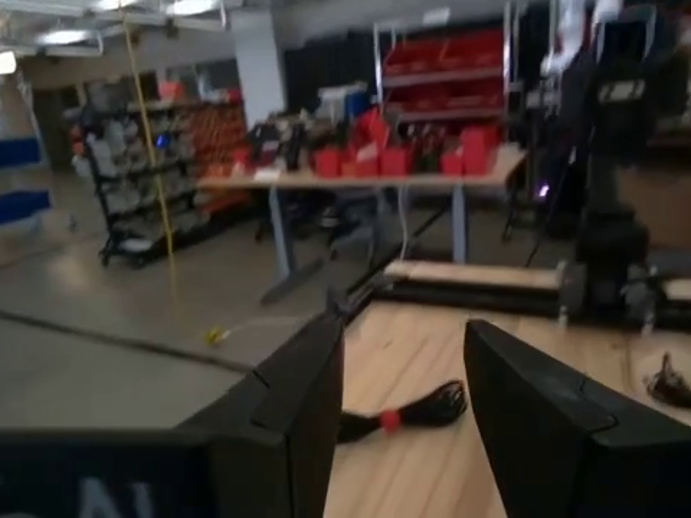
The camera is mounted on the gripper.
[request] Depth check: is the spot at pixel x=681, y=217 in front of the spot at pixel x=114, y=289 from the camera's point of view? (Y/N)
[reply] Y
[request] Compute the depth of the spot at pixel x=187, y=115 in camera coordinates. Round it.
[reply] approx. 4.6 meters
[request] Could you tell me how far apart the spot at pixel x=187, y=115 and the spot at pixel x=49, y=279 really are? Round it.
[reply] approx. 1.9 meters
